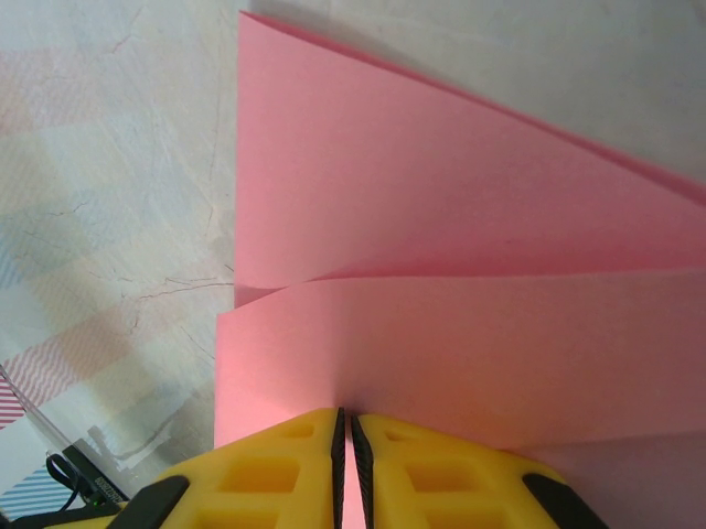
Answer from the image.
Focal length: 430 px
[INFO] spatial distance the spot at column 218, row 306 to the spot at column 100, row 100 (m): 0.06
[INFO] more remote of the spot at column 549, row 398 and the spot at column 276, row 269: spot at column 276, row 269
[INFO] farther object (the spot at column 218, row 306 | the spot at column 225, row 166): spot at column 218, row 306
